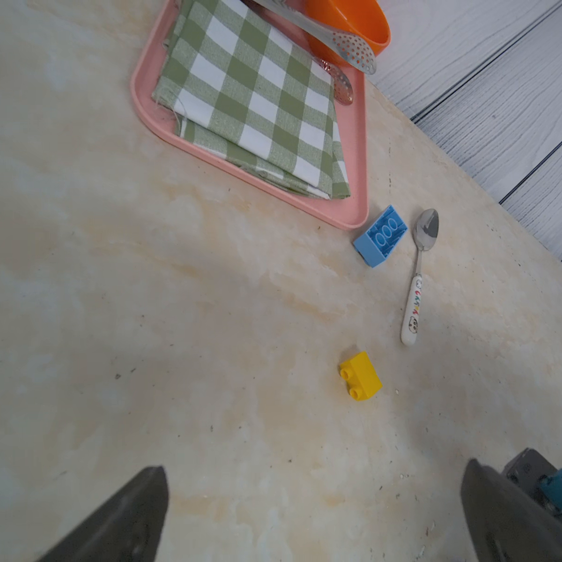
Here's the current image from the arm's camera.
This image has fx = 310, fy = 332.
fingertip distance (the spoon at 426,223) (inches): 13.5
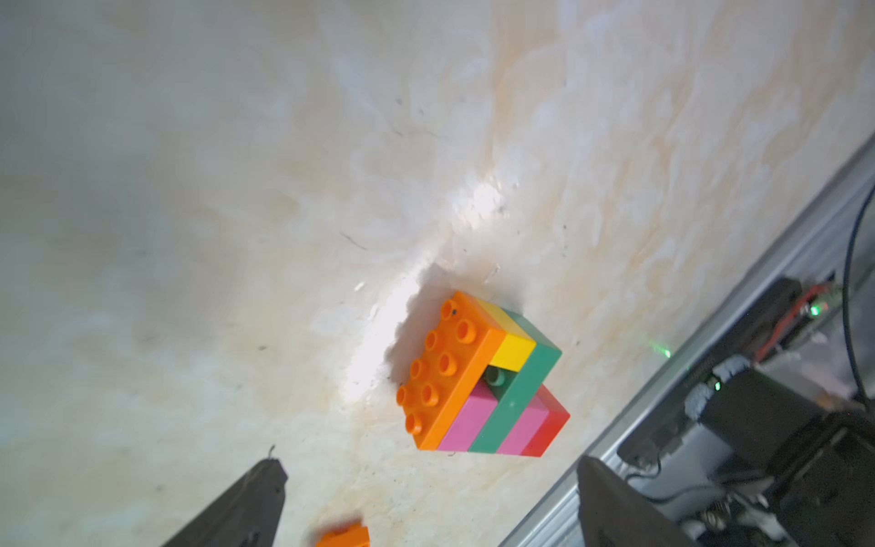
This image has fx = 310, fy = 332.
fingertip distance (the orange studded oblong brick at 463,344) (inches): 1.9
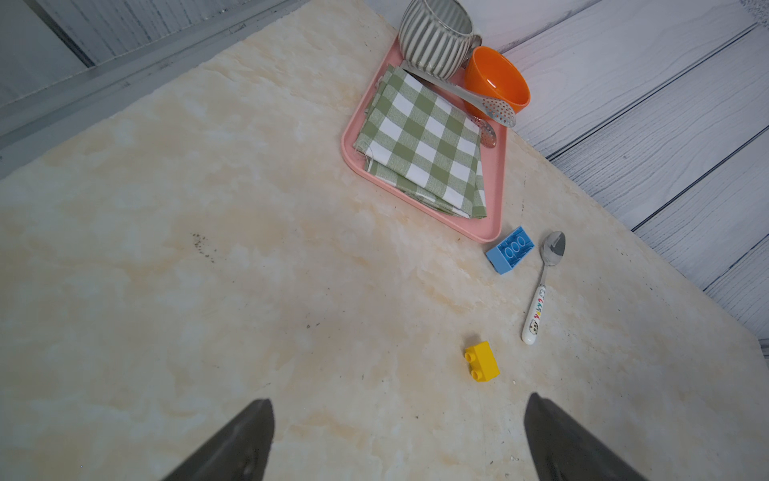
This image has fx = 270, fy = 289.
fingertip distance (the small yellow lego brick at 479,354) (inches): 7.6
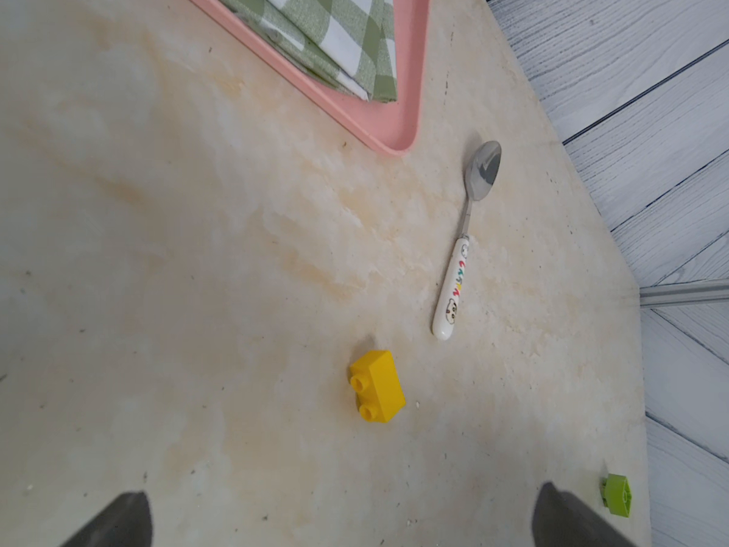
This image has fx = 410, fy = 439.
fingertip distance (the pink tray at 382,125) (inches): 9.0
